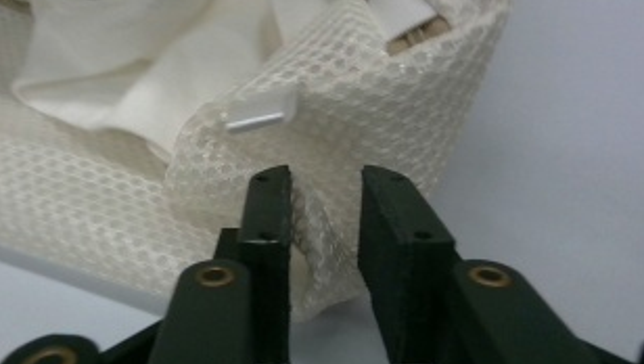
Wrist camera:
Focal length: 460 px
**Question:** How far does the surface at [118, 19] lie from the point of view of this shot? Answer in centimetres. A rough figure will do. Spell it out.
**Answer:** Fourteen centimetres

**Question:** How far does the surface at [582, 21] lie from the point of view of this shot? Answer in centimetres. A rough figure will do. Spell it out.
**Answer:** Seventeen centimetres

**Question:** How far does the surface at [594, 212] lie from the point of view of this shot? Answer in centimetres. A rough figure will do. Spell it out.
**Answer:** Thirteen centimetres

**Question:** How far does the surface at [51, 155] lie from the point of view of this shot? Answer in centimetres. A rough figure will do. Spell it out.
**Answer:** Thirteen centimetres

